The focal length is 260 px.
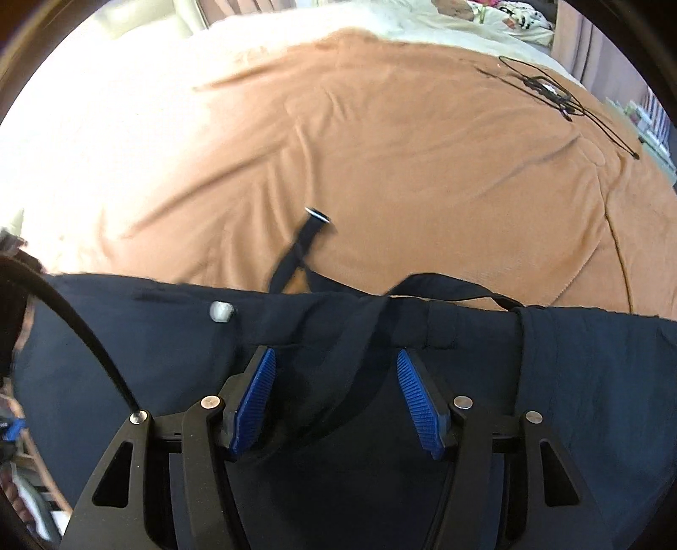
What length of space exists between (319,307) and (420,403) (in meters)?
0.075

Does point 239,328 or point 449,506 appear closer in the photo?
point 449,506

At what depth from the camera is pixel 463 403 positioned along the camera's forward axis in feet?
0.246

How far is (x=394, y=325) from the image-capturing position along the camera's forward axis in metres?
0.144

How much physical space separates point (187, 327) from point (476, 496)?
0.538 ft

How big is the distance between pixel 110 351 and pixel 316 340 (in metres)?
0.162

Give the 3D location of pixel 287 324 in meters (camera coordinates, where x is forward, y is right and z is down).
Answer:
(0.140, -0.026, 0.020)

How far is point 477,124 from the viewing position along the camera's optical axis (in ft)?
0.661

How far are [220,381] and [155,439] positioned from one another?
7.3cm

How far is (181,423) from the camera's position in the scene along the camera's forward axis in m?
0.069

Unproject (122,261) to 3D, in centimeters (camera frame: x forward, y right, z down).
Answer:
(20.0, -21.0, -2.5)

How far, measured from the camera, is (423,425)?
81 mm

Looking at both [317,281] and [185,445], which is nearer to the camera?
[185,445]

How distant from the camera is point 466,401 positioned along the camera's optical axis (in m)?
0.076

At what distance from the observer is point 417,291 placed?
0.161 metres

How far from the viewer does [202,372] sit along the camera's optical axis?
13.4 cm

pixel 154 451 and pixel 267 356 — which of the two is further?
pixel 267 356
